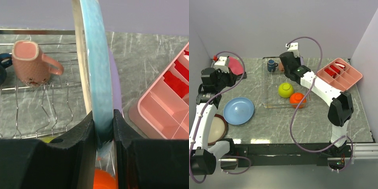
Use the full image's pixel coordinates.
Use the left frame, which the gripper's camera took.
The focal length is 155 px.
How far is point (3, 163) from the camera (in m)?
0.031
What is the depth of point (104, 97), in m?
0.106
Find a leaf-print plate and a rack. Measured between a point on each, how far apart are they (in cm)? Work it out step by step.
Leaf-print plate: pixel (98, 59), depth ≈ 10.0 cm
Rack: pixel (29, 30), depth ≈ 29.3 cm
Gap in the image plane ≈ 17.7 cm
Depth gap = 29.3 - 10.0 = 19.3 cm
Total distance = √(gap in the image plane² + depth gap²) = √(17.7² + 19.3²) = 26.2 cm
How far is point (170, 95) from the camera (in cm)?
41.4
